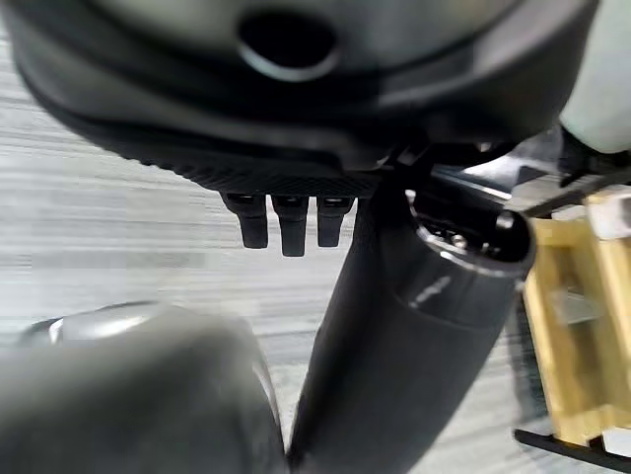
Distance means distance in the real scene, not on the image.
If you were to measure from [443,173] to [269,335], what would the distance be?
0.58 m

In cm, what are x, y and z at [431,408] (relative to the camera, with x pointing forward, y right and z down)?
(6.9, 2.3, 3.7)

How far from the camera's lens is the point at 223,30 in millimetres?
42

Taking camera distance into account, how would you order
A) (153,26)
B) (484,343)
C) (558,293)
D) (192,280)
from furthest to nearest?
1. (558,293)
2. (192,280)
3. (484,343)
4. (153,26)

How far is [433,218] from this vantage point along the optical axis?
62mm

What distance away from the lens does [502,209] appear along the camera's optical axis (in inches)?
2.55

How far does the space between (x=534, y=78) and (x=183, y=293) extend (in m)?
0.60

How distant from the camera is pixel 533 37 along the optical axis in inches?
1.66

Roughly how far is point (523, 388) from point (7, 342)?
1094 mm

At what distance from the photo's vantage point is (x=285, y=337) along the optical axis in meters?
0.60

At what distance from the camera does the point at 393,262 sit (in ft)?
0.20

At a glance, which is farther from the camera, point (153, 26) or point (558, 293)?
point (558, 293)

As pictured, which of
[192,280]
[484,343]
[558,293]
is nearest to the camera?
[484,343]

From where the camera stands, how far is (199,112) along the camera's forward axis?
0.05 m

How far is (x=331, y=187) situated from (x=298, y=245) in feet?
0.30

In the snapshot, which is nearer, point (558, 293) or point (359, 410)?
point (359, 410)

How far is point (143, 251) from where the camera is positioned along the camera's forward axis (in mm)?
551

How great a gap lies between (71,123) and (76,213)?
62.4 centimetres

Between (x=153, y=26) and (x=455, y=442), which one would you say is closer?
(x=153, y=26)

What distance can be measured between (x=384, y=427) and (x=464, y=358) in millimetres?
28

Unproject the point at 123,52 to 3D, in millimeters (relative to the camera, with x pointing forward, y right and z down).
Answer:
(43, -30, -28)

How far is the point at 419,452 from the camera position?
7.9 cm

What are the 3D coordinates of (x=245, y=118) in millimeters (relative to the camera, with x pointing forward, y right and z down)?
(52, -15, -23)
